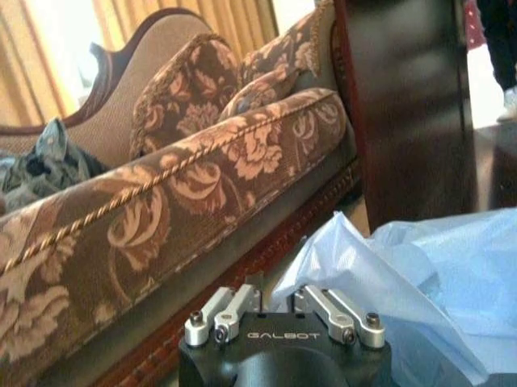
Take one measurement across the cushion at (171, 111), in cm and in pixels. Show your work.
True size ≈ 76.3 cm
Opposite edges: (130, 153), (231, 52)
Size in the image = √((231 - 130)² + (153 - 52)²) = 143 px
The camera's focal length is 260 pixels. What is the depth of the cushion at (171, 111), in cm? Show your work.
Depth = focal length × true size / size in the image = 260 × 76.3 / 143 = 138.7 cm
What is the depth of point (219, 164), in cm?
70.1
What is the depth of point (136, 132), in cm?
120.1
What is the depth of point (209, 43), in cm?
152.2
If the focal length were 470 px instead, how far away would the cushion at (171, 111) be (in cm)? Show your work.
Depth = focal length × true size / size in the image = 470 × 76.3 / 143 = 250.8 cm
